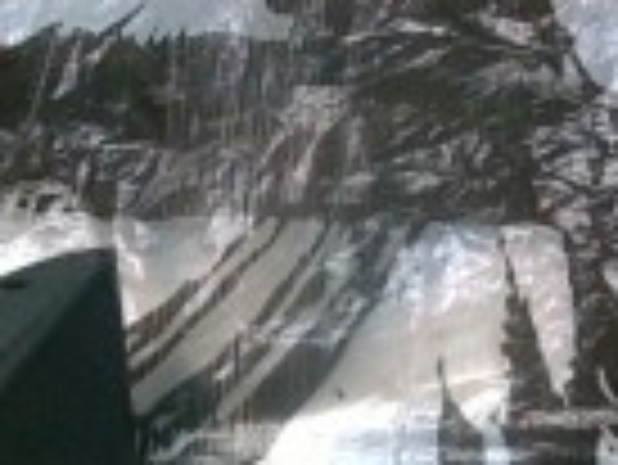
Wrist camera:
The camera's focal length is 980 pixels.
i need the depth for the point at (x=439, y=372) Approximately 102 mm
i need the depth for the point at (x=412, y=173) Approximately 113 mm
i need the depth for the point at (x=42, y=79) Approximately 125 mm
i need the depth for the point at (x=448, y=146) Approximately 114 mm
